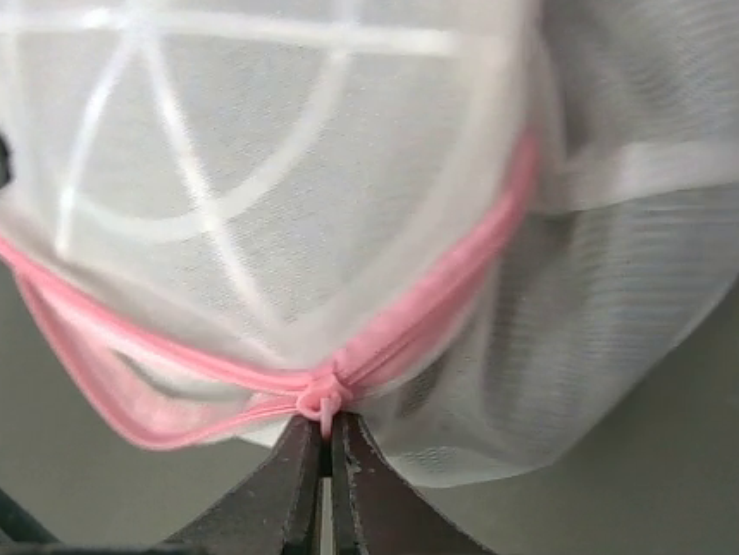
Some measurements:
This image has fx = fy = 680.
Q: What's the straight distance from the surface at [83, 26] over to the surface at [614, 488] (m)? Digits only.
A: 0.180
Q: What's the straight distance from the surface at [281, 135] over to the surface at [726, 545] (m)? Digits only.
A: 0.158
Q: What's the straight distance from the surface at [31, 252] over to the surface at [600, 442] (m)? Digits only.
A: 0.163
